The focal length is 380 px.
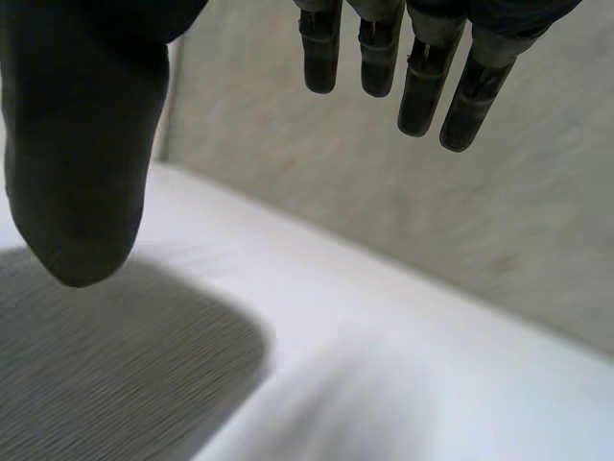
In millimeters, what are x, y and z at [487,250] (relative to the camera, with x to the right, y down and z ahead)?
(290, 36, 594)

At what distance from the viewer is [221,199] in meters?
0.650

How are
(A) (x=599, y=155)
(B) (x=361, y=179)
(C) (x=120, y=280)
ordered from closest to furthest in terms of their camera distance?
(C) (x=120, y=280) < (A) (x=599, y=155) < (B) (x=361, y=179)

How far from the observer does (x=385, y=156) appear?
2.174ft

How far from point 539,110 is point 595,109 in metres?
0.063

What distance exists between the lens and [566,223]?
0.531 metres

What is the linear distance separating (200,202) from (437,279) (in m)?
0.412

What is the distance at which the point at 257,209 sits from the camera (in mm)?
639

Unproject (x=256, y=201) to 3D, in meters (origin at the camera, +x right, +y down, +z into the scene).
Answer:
(-0.104, -0.058, 0.836)

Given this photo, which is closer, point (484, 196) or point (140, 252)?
point (140, 252)

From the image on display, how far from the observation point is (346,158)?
27.70 inches

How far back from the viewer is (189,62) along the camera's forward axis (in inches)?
34.68

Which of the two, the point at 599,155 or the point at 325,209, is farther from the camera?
the point at 325,209

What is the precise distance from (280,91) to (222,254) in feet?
1.428

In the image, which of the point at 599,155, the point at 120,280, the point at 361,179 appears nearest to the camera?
the point at 120,280

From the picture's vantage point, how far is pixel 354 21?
0.654 meters

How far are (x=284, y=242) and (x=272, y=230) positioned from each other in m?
0.040

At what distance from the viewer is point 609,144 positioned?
0.492 m

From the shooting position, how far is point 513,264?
57.6 centimetres

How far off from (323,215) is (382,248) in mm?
135

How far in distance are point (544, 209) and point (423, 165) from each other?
0.618 feet

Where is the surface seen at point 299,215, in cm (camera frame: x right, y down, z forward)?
(-0.8, -2.4, 77.7)
